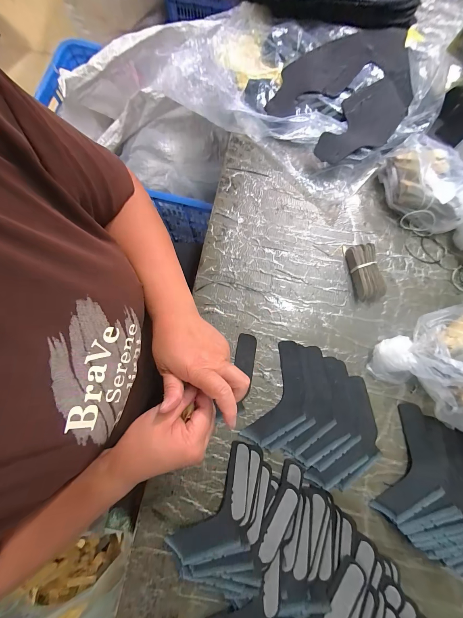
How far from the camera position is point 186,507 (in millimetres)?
346

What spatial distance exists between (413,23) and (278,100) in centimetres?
32.0

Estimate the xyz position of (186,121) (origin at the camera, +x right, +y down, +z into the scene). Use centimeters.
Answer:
(-11.2, -46.9, 64.4)

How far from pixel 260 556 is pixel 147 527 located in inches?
5.91

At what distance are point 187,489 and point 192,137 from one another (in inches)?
30.58

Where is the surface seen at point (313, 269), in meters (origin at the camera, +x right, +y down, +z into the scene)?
(0.134, -0.065, 0.418)

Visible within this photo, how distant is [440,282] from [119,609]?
2.111ft

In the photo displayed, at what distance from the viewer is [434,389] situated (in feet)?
1.178

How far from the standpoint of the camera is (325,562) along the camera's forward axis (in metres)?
0.311

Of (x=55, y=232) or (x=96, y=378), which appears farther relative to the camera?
(x=96, y=378)

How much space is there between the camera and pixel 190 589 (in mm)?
327

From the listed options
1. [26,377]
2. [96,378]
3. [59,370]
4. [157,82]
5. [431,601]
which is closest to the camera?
[26,377]

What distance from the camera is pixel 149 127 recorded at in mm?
648

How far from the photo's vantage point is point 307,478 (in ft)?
1.170

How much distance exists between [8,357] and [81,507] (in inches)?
7.24

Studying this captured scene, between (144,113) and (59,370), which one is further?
(144,113)

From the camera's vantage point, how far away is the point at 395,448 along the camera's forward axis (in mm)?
368

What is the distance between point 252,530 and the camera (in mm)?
324

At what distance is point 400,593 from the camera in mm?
308

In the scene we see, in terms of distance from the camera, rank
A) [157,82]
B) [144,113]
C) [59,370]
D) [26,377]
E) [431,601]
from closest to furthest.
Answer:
[26,377], [59,370], [431,601], [157,82], [144,113]

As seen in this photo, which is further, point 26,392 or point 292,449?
point 292,449

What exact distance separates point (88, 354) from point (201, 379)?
0.360 ft

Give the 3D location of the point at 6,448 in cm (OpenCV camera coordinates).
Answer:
(-16.5, 10.2, 18.8)
